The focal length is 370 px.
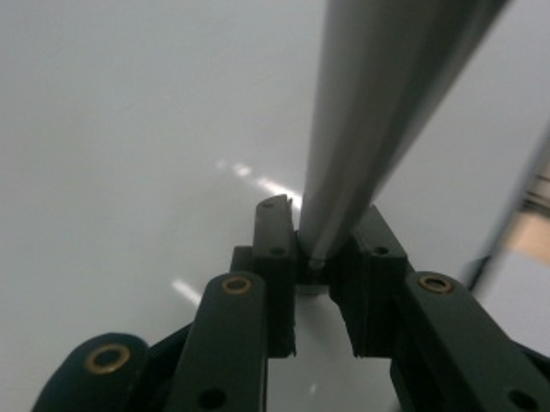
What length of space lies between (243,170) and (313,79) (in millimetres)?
44

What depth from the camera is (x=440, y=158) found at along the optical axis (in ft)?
0.41

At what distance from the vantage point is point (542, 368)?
60mm

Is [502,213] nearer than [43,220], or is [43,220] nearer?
[502,213]

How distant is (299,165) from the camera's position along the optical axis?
133 millimetres

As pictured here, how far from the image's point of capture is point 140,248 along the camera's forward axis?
0.14 meters

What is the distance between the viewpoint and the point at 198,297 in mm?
130

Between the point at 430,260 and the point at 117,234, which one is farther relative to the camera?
the point at 117,234

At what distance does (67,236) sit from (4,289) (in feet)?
0.12

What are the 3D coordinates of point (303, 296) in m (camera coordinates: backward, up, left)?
(-0.102, -0.025, -0.008)

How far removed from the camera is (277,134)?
0.14 metres

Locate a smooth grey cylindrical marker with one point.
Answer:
[380,103]

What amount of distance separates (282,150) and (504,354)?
9.8 cm

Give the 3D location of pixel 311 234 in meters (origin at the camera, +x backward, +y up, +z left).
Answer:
(-0.080, -0.006, -0.008)

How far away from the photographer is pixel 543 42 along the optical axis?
0.12m

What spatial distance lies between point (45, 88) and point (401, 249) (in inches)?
7.53

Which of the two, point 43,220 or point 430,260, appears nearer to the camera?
point 430,260

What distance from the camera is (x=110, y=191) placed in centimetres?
15.5
